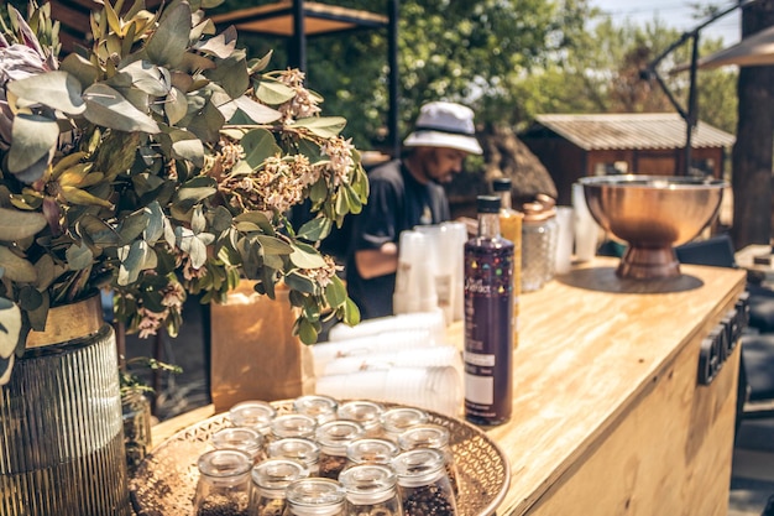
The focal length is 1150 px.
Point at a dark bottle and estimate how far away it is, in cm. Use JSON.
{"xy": [487, 319], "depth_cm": 177.2}
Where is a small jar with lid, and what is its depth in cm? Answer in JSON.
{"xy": [538, 243], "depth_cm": 262.5}
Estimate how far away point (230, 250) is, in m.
1.438
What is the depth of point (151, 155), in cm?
140.0
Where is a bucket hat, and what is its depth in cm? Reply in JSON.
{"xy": [445, 128], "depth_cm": 367.5}
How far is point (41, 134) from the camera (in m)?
1.242
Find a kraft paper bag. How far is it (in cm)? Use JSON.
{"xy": [257, 349], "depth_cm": 182.8}
